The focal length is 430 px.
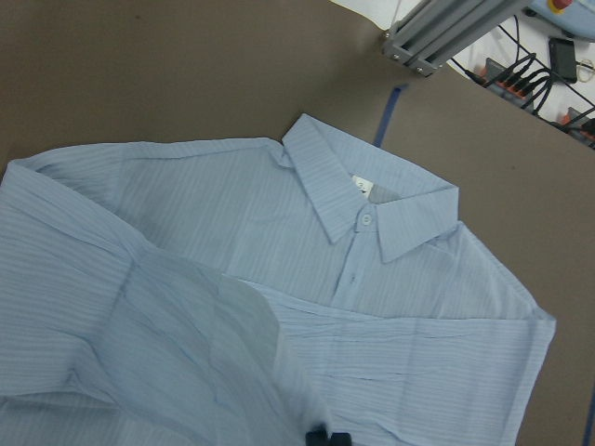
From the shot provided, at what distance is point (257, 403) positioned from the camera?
205 millimetres

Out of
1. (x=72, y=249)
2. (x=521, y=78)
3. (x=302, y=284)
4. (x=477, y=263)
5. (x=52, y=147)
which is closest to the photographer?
(x=72, y=249)

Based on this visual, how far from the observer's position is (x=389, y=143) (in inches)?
19.22

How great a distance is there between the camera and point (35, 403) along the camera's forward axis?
35.2cm

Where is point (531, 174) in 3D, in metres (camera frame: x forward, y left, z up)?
(0.552, -0.298, 0.066)

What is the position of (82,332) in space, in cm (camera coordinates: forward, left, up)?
(35.6, 17.8, -8.8)

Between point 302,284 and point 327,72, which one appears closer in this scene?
point 302,284

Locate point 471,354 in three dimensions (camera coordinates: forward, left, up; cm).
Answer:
(49.5, -19.9, -14.8)

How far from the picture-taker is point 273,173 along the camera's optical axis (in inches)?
17.36

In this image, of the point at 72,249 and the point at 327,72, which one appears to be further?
the point at 327,72

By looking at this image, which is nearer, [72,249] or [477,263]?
[72,249]

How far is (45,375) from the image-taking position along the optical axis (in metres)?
0.345

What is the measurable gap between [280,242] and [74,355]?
206 mm

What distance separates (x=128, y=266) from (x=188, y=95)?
0.174 metres

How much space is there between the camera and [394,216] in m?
0.479

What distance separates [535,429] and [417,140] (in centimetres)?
37.4

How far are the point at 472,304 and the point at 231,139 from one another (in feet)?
1.087

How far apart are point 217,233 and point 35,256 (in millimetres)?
151

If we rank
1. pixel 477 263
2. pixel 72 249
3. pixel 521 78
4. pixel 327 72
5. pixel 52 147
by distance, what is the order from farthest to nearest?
pixel 521 78 > pixel 477 263 > pixel 327 72 > pixel 52 147 > pixel 72 249

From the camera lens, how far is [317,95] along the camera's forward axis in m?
0.466

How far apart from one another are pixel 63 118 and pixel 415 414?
454mm

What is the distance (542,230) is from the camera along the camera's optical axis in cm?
54.9

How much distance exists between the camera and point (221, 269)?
1.360 feet
